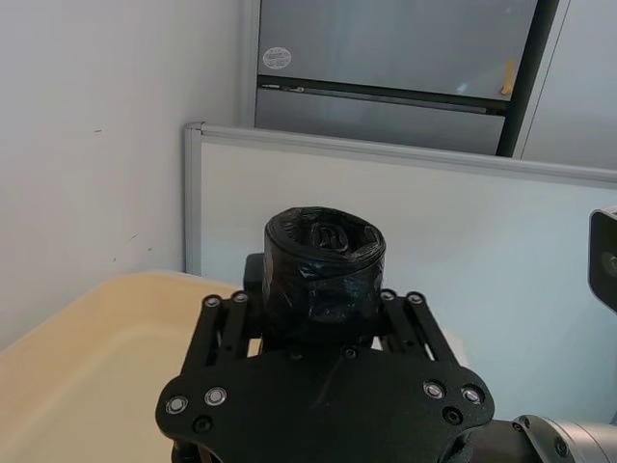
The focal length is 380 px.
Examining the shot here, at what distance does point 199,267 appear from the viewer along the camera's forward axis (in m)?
0.77

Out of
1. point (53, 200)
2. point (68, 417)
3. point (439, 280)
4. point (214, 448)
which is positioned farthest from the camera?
point (439, 280)

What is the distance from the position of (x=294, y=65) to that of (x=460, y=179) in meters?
0.47

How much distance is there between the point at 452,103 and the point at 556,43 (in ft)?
0.73

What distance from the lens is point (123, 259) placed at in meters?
0.57

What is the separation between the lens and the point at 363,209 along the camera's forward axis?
0.69m

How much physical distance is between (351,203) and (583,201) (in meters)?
0.40

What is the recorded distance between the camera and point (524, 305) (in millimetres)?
732

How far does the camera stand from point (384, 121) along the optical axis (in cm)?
89.9

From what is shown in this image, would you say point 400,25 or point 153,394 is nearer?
point 153,394

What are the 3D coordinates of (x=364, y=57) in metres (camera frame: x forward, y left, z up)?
(0.852, -0.125, 0.402)

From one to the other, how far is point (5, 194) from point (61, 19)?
19.5 centimetres

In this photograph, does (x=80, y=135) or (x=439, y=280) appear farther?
(x=439, y=280)

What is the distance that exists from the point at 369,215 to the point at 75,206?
0.46 meters

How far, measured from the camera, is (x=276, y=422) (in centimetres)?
9.5

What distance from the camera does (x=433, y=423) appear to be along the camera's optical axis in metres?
0.09

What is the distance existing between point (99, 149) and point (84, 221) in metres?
0.09

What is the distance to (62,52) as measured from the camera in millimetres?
406

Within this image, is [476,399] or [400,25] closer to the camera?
[476,399]

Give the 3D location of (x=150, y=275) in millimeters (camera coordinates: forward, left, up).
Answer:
(449, 188, -47)

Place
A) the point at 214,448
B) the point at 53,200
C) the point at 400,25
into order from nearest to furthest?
the point at 214,448 < the point at 53,200 < the point at 400,25

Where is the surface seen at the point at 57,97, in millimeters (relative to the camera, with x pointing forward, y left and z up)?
(409, 274, 150)

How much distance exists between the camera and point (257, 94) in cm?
91.0
